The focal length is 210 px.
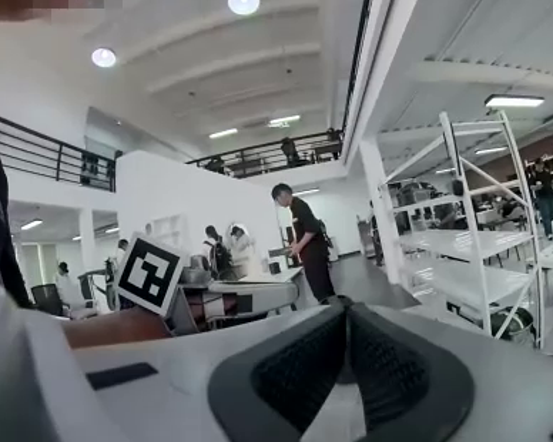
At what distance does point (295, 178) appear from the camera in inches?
213.79

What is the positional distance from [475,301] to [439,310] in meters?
0.87

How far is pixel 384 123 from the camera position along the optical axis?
294.7 centimetres

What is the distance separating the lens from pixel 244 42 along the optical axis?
467.4cm

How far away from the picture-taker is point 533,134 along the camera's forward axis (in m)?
2.41

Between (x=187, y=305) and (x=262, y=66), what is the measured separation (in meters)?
7.00

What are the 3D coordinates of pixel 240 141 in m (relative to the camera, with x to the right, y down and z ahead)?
(-1.577, -3.150, 8.711)

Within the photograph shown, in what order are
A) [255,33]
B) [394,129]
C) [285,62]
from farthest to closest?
[285,62] > [255,33] > [394,129]

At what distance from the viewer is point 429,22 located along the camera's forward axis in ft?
2.65

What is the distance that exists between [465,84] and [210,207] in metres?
4.81

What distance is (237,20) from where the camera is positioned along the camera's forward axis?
4013 mm

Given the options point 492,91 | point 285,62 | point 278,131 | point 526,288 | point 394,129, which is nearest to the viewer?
point 526,288

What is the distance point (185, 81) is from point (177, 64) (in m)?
0.69

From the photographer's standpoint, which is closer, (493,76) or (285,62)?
(493,76)

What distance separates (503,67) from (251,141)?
8.35 m

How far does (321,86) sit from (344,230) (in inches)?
194.85

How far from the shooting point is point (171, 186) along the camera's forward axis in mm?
4628

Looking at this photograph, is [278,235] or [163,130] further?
[163,130]

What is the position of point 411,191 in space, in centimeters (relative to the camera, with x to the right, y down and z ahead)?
(145.8, -30.8, 203.1)

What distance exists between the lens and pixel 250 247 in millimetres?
4205

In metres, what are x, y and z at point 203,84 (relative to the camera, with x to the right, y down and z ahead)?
(-2.484, -4.030, 6.107)

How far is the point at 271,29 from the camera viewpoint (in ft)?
14.06

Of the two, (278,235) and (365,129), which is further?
(278,235)
